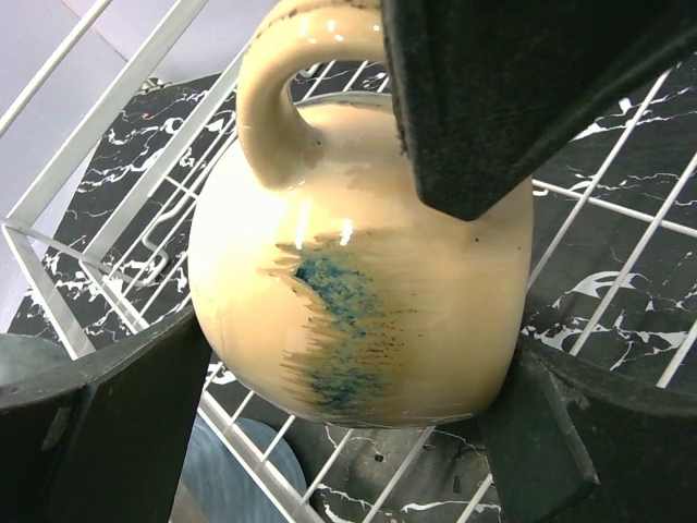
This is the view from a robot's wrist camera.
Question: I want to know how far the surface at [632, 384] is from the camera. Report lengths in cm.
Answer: 8.4cm.

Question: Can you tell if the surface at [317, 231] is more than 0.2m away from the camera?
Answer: No.

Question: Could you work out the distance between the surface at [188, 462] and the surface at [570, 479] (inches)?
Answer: 5.6in.

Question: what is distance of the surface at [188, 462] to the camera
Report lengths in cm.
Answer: 16.9cm.

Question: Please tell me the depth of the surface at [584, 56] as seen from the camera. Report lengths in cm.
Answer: 5.2cm.

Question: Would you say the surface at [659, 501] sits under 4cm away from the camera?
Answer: No.

